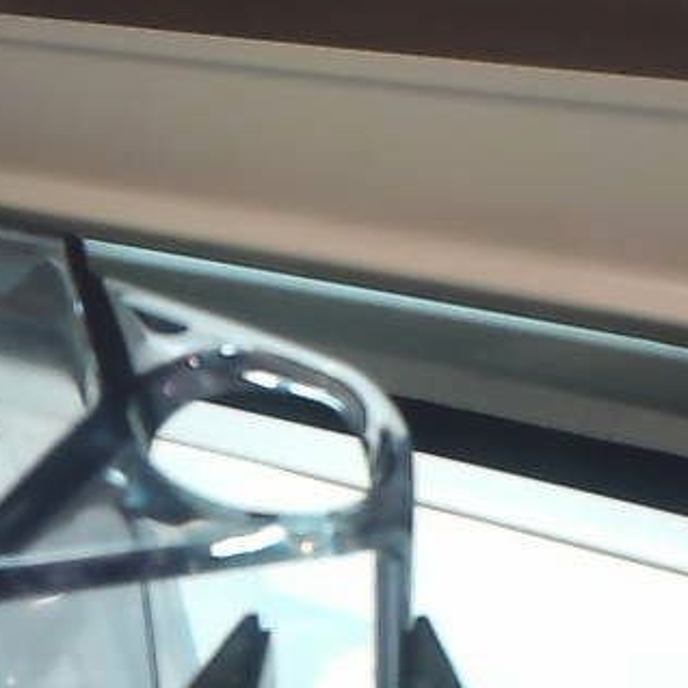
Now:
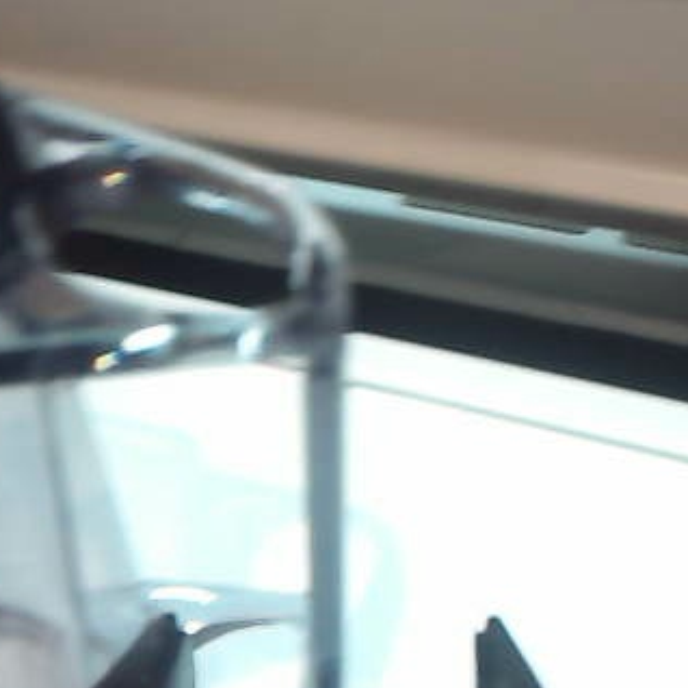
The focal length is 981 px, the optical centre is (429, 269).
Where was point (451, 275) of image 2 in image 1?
[493, 393]
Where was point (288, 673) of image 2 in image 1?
out of view
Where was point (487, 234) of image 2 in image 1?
[527, 351]
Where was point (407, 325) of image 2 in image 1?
[453, 444]
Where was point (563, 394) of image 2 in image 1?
[607, 516]
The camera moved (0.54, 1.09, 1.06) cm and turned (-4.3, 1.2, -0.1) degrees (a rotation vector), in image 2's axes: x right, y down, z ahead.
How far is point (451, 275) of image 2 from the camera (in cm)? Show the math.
Match in image 1: (493, 393)
Lens distortion: small
With the camera's turn undone = (493, 393) rotated by (4.3, -1.2, 0.1) degrees = (472, 319)
Parallax in y = 319 - 275 = 44 px
Pixels from centre = 319 - 269 = 50 px
Depth = (focal length * move down - pixels from centre * move ahead) / parallax = (981 * 1.09 - 50 * 1.06) / 44 = (1069.29 - 53) / 44 = 1016.29 / 44 = 23.1 cm
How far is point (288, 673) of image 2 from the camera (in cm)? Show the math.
Match in image 1: out of view, so can't triangulate
Depth by eye ~ 15.7 cm
